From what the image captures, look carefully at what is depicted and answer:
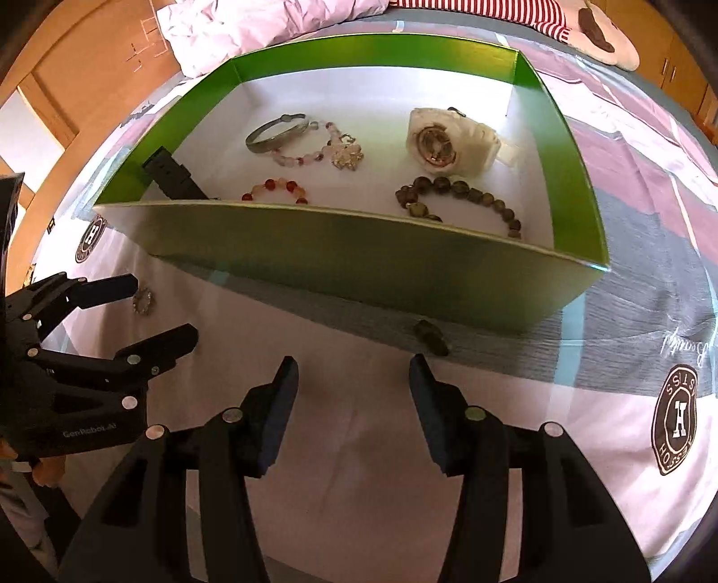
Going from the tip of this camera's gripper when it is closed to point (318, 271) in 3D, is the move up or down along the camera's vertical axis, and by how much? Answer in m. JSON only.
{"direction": "up", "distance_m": 0.045}

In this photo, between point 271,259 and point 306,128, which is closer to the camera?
point 271,259

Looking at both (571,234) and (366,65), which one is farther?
(366,65)

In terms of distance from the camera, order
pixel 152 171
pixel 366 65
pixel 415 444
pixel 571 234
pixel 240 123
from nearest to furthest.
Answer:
pixel 571 234, pixel 415 444, pixel 152 171, pixel 366 65, pixel 240 123

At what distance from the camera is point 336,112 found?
21.2cm

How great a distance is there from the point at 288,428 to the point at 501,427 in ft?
0.312

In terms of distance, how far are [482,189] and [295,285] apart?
0.129 metres

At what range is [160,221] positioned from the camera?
0.363 feet

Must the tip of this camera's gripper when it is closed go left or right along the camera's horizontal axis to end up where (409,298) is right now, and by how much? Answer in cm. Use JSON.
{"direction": "right", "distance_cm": 2.2}

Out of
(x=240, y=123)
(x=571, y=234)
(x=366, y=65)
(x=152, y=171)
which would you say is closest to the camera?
(x=571, y=234)

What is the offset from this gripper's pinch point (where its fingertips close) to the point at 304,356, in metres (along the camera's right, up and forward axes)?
(-0.026, 0.005, 0.003)

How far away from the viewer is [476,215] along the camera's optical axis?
148 mm

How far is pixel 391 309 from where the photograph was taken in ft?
0.441

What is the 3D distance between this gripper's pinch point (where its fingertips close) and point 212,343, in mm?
84

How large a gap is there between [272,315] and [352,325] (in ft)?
0.145

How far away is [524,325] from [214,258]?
0.162 m

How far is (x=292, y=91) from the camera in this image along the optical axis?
0.218 meters

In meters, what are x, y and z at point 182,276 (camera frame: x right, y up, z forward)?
(-0.119, 0.011, 0.165)

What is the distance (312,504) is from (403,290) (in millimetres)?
109

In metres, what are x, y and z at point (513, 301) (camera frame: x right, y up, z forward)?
(0.059, -0.003, 0.090)

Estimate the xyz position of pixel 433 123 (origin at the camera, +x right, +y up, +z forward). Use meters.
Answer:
(0.046, 0.098, 0.134)

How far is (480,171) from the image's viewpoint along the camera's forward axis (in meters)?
0.153

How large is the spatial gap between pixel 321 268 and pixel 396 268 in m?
0.033

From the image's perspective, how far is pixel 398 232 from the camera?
7.4 centimetres

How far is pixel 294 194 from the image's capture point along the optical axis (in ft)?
0.575

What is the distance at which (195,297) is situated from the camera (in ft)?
0.514

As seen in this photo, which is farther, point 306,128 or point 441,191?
point 306,128
